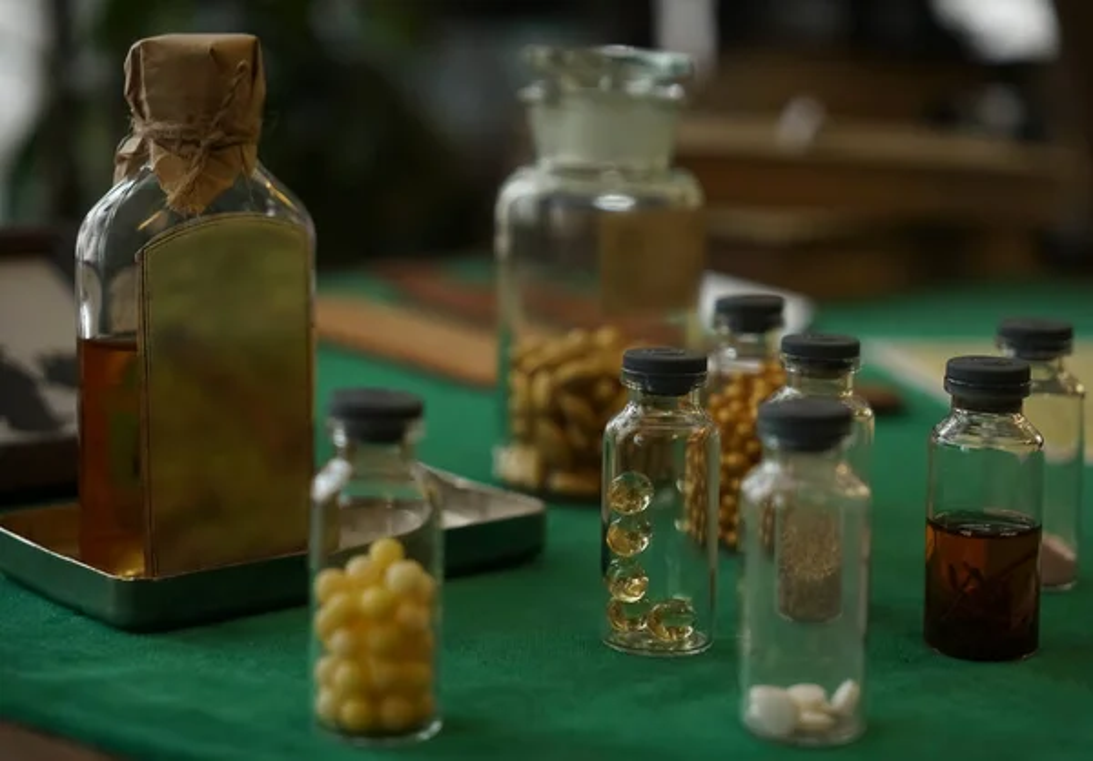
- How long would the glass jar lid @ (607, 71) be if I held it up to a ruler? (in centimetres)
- 5.8 centimetres.
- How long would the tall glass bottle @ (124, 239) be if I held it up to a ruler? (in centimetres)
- 15.9 centimetres.
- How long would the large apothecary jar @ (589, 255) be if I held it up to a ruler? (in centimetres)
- 16.5 centimetres.
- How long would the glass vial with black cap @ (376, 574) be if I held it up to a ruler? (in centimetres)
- 9.1 centimetres.
